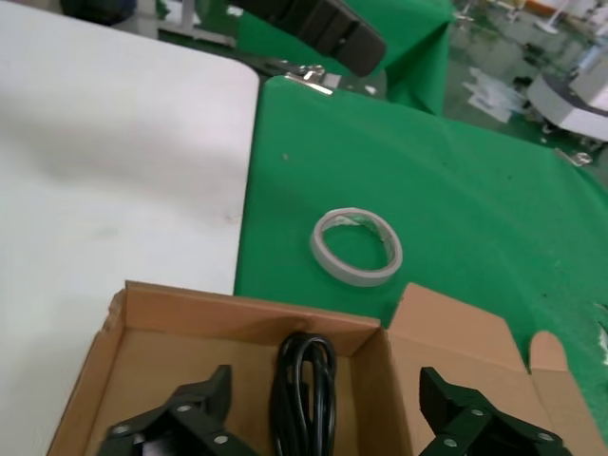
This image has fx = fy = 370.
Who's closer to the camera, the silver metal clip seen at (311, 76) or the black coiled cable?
The black coiled cable

